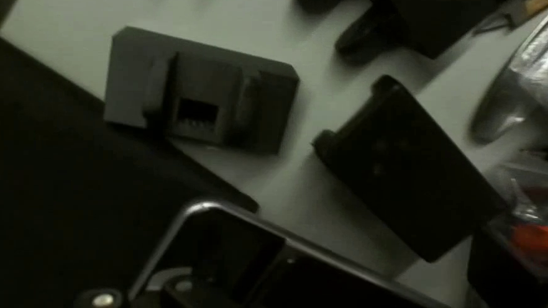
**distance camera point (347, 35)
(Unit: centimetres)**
20.5 cm

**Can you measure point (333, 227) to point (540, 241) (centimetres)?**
10.5 cm

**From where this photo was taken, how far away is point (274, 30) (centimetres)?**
21.0 cm

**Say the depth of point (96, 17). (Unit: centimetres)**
19.9 cm

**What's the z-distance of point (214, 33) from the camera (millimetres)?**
208 mm

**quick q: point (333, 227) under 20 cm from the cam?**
no

